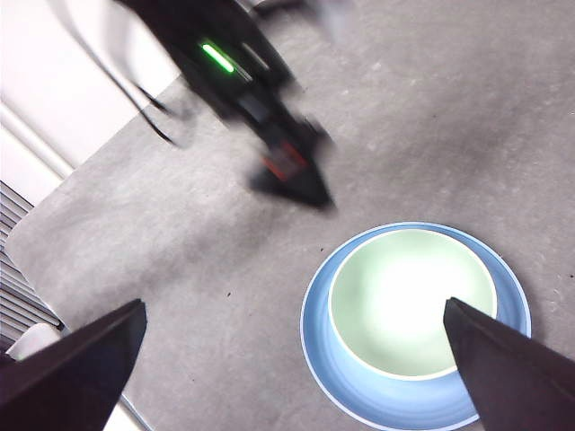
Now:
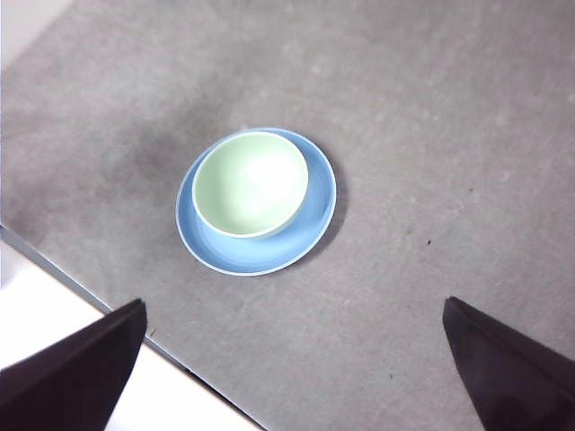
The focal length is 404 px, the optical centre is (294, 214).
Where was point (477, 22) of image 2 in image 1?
[556, 85]
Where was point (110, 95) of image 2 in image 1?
[169, 181]
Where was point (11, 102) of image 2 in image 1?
[82, 191]
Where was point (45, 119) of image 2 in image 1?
[108, 206]
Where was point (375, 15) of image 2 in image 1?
[435, 88]
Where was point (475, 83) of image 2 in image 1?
[562, 148]
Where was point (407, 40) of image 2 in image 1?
[473, 109]
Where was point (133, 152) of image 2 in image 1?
[181, 235]
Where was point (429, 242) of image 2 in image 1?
hidden
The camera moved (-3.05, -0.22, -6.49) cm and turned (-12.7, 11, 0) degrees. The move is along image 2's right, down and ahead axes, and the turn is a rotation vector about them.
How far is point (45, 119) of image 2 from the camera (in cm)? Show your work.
In image 1: (108, 206)
Lens distortion: small
With the camera's turn undone = (108, 206) rotated by (12.7, -11, 0) degrees = (-5, 108)
Parallax in x = -5 - 45 = -50 px
Pixels from centre = -5 - 294 = -299 px
Depth = (focal length × move right - pixels from centre × move ahead) / parallax = (404 × (-3.05) - (-299) × (-6.49)) / (-50) = (-1232.2 - 1940.51) / (-50) = -3172.71 / (-50) = 63.5 cm
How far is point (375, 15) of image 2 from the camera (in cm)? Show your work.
In image 1: (435, 88)
Lens distortion: small
With the camera's turn undone = (435, 88) rotated by (12.7, -11, 0) degrees = (362, -10)
Parallax in y = -10 - 15 = -25 px
Pixels from centre = -10 - 214 = -224 px
Depth = (focal length × move down - pixels from centre × move ahead) / parallax = (404 × (-0.22) - (-224) × (-6.49)) / (-25) = (-88.88 - 1453.76) / (-25) = -1542.64 / (-25) = 61.7 cm
